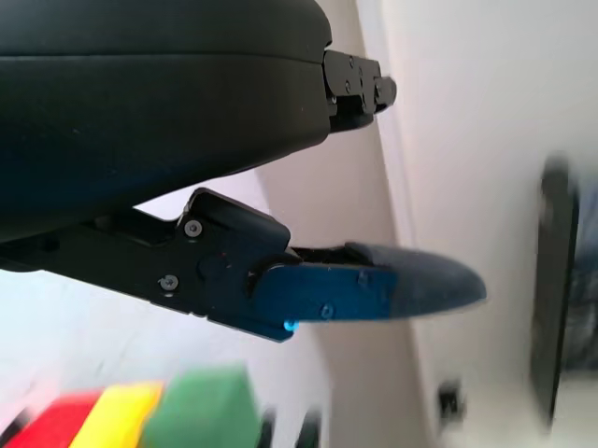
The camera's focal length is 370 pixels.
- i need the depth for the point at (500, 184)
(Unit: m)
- approximately 0.520 meters
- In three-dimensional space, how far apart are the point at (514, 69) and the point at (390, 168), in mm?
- approximately 193 millimeters
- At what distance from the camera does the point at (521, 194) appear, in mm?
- approximately 520 millimeters
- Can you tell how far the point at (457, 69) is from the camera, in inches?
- approximately 18.3 inches
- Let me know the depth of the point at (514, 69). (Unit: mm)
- approximately 453 millimeters
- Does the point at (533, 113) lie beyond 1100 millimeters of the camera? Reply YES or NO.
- NO
